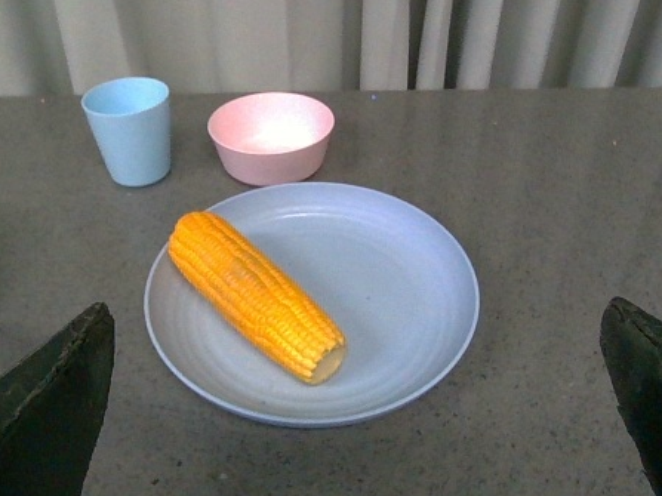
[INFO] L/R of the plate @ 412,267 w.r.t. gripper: Right
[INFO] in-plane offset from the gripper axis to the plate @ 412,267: Right 3 inches, down 8 inches
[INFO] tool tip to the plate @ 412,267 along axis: 11 inches
